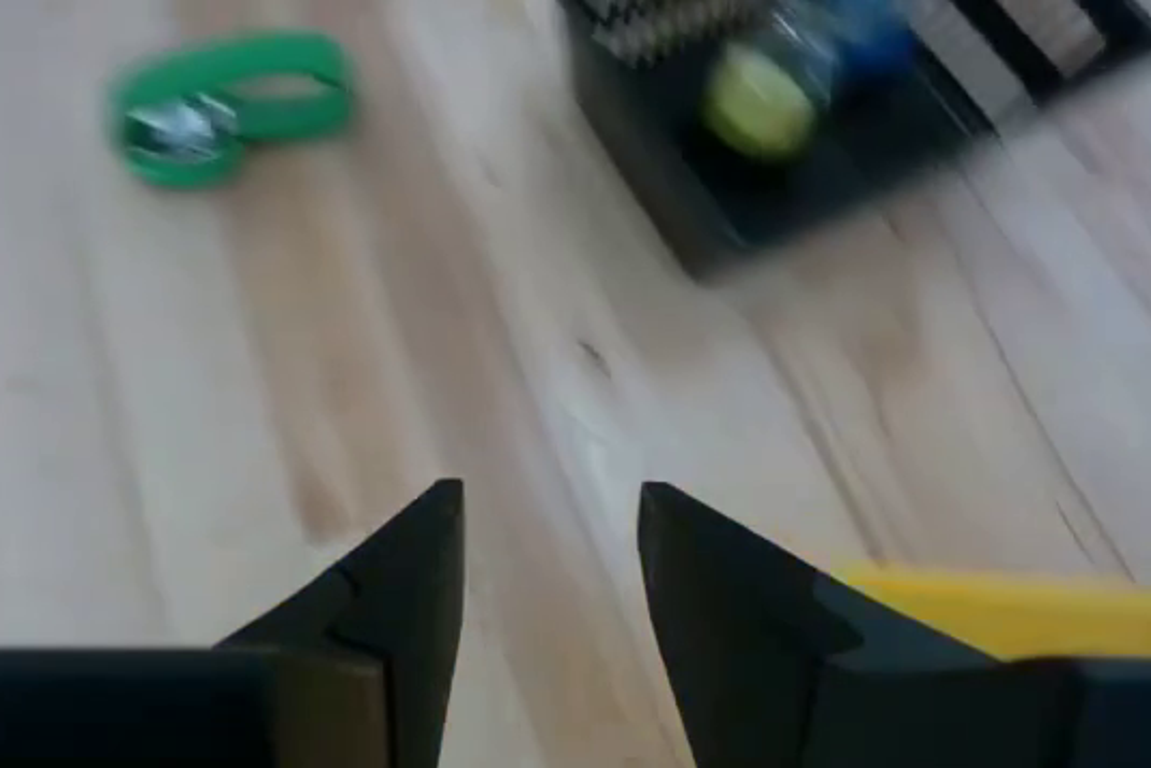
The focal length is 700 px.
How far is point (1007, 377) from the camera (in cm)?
22.7
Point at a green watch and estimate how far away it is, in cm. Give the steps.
Position in the image: (188, 121)
Opposite edges: (112, 139), (349, 77)
Span in the image = sqrt((349 - 112)^2 + (139 - 77)^2) = 245 px
Physical span ≈ 8.1 cm
Distance = focal length * physical span / span in the image = 700 * 8.1 / 245 = 23.1 cm
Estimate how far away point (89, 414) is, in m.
0.215
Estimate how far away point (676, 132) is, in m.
0.250
